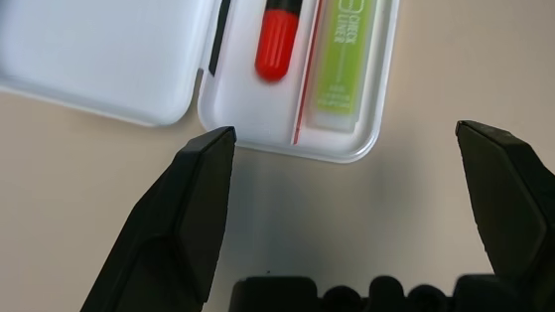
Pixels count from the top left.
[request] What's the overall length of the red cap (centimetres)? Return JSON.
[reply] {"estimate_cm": 3.4}
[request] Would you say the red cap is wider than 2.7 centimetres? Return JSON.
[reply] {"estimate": false}
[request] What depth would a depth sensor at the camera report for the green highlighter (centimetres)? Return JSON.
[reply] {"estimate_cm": 19.2}
